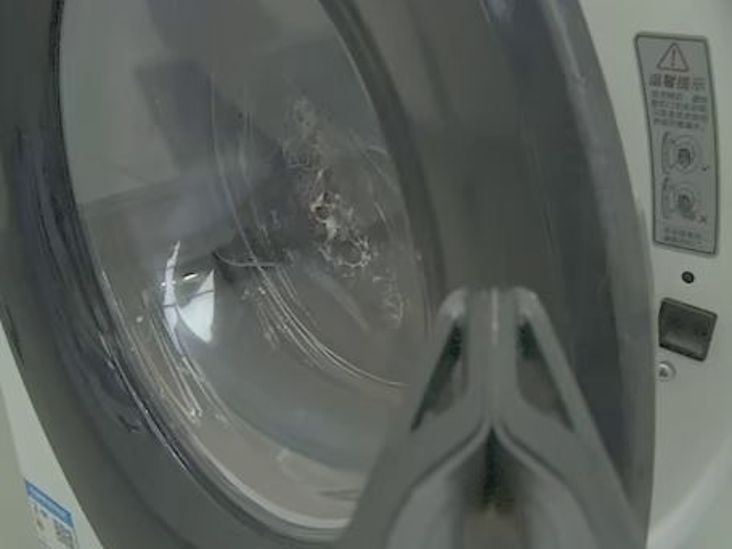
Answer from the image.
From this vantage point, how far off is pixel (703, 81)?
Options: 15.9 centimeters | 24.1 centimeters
24.1 centimeters

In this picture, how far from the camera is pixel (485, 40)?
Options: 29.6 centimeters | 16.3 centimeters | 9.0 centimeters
16.3 centimeters

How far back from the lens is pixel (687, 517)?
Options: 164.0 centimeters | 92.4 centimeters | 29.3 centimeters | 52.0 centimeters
29.3 centimeters

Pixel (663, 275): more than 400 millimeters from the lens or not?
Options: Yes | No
No

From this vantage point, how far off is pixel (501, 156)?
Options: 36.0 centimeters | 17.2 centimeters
17.2 centimeters

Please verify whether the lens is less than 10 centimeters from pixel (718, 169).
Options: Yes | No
No

